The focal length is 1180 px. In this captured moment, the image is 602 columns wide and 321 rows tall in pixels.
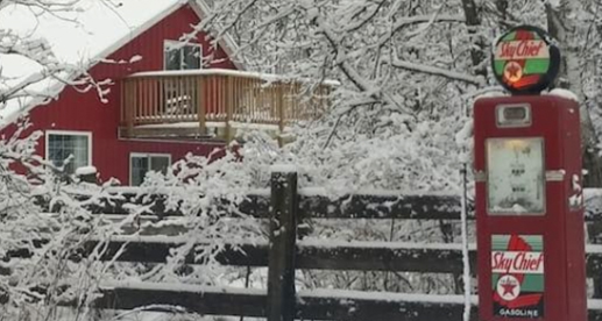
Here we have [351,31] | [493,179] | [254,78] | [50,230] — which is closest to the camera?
[493,179]

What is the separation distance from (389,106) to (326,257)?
208 cm

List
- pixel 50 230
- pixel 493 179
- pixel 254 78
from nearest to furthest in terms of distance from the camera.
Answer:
pixel 493 179, pixel 50 230, pixel 254 78

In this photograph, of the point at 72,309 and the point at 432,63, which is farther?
the point at 432,63

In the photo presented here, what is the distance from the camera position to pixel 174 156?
89.6 ft

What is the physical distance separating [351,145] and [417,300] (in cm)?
159

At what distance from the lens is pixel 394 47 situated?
35.5ft

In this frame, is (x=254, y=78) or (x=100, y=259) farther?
(x=254, y=78)

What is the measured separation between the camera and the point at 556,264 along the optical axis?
6.64 meters

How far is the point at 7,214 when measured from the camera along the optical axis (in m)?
8.37

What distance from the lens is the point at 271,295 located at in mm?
9205

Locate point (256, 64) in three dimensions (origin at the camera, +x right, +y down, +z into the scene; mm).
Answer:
(-527, -1144, 14085)

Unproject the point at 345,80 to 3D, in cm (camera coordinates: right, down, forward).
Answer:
(42, -76, 1130)

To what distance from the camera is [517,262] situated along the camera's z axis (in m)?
6.74

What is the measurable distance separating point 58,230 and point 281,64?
541 centimetres

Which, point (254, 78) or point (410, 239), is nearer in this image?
point (410, 239)

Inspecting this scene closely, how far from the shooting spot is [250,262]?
943cm

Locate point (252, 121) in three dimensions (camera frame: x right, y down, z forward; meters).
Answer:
(-1.03, -0.82, 24.93)

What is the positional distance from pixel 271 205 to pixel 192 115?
15.5 metres

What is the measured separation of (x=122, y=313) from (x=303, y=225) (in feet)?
5.34

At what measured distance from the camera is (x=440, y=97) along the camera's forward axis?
11.2 m

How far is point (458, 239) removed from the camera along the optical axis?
1005cm

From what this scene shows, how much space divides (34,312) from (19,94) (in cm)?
188
